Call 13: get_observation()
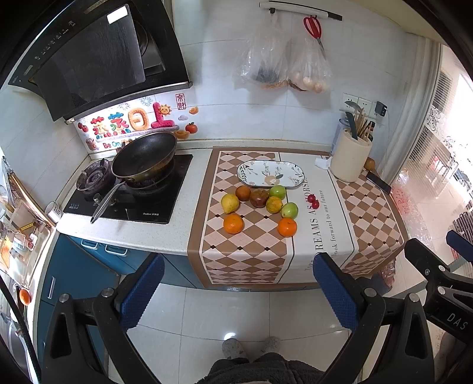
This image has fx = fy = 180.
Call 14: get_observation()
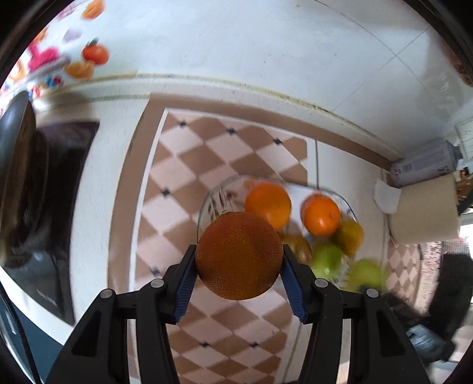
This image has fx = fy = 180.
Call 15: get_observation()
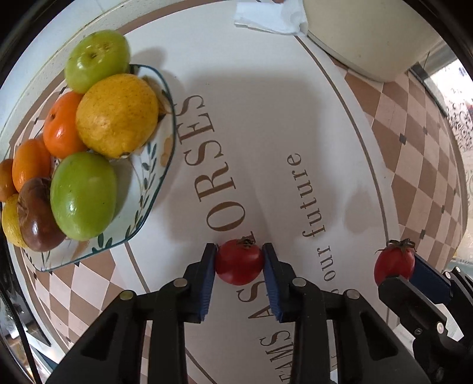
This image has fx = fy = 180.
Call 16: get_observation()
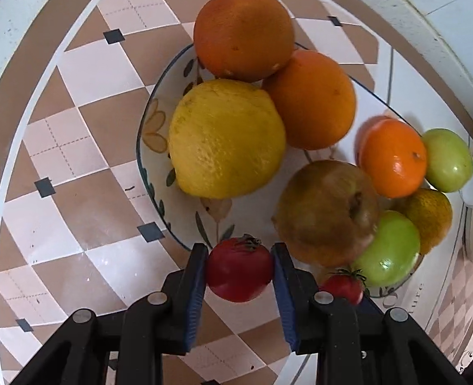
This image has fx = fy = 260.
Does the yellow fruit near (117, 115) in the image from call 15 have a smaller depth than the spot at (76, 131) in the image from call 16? yes
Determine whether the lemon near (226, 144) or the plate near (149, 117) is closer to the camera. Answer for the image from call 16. lemon
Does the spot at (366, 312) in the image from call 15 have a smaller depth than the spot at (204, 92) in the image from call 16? yes
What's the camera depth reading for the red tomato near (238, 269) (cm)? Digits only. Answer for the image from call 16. 10.6
